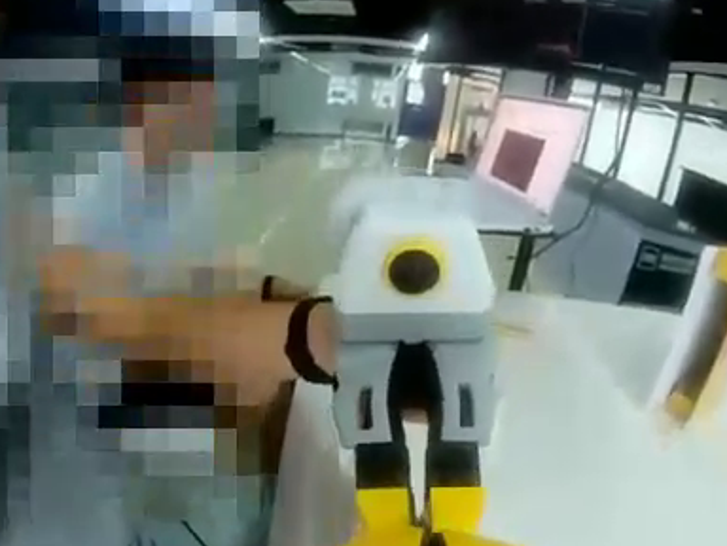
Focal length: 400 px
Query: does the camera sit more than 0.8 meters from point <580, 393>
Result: no
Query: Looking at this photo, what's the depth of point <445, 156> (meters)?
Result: 4.51
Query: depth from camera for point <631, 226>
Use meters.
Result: 1.86
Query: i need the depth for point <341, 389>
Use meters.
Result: 0.18
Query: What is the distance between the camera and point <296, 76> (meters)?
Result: 4.38
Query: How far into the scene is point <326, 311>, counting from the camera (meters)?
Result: 0.31
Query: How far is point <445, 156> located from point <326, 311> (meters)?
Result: 4.54
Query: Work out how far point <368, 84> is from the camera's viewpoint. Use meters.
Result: 4.47
